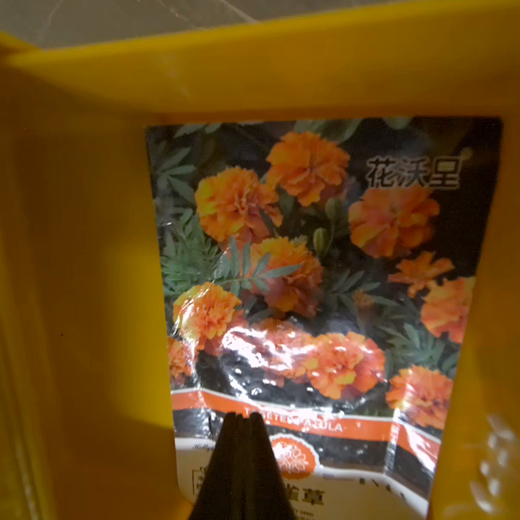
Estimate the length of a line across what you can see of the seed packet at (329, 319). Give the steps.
True span ≈ 13.3 cm
Opposite edges: (167, 324), (468, 315)
Apparent span = √((468 − 167)² + (324 − 315)²) = 301 px
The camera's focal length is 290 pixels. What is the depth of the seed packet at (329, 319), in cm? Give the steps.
Distance = focal length × true span ÷ apparent span = 290 × 13.3 ÷ 301 = 12.8 cm
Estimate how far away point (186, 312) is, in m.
0.142
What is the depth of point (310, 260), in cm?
12.5
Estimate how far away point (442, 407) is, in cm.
12.8
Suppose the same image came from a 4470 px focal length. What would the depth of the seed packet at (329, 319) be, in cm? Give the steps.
Distance = focal length × true span ÷ apparent span = 4470 × 13.3 ÷ 301 = 197.5 cm
